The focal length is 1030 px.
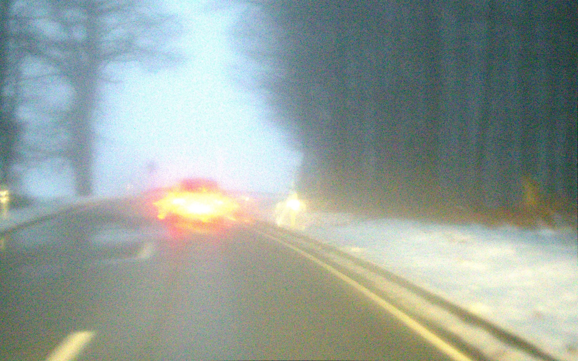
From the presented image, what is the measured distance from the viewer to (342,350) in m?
8.97

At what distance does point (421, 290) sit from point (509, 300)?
1.72 metres

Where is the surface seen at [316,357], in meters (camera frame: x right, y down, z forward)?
(0.25, 1.52, 8.69)

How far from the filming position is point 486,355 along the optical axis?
907cm

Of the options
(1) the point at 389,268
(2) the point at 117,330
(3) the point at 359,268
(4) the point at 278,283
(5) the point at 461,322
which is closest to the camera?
(2) the point at 117,330

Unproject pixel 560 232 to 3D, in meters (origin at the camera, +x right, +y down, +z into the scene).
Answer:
(5.52, 1.10, 20.79)

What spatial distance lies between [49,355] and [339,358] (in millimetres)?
2379

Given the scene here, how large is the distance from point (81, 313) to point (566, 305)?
527 centimetres

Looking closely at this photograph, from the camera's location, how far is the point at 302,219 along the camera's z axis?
91.4 feet

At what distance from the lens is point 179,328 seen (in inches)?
394

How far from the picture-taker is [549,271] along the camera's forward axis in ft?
45.0

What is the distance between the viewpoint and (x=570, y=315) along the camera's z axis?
10.6 metres

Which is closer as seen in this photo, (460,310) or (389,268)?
(460,310)

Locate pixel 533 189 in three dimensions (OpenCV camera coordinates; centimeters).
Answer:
(595, 31, 2487)

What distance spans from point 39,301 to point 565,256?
310 inches

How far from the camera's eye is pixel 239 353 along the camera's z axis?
8.77m

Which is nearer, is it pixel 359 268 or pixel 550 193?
pixel 359 268

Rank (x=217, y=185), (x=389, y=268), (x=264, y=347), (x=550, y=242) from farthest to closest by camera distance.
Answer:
(x=217, y=185) > (x=550, y=242) > (x=389, y=268) > (x=264, y=347)

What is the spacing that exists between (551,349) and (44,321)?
4.92m

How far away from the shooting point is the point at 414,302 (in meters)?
13.0

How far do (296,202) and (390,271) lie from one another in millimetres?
11667

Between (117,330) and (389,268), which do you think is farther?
(389,268)

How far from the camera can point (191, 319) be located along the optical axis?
1072 cm
